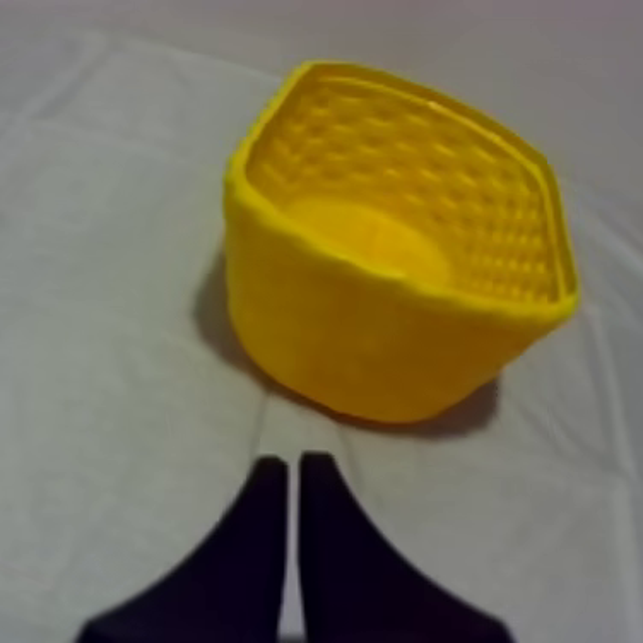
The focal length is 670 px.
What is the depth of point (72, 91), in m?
0.49
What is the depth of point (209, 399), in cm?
32.8
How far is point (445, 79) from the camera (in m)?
0.60
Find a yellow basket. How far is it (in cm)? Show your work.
Location: (399, 308)
Endpoints: (227, 171), (545, 331)
Size in the image = √((545 − 227)² + (331 − 171)²) = 356 px
Actual size ≈ 15.8 cm
Distance = focal length × actual size ÷ size in the image = 670 × 15.8 ÷ 356 = 29.7 cm
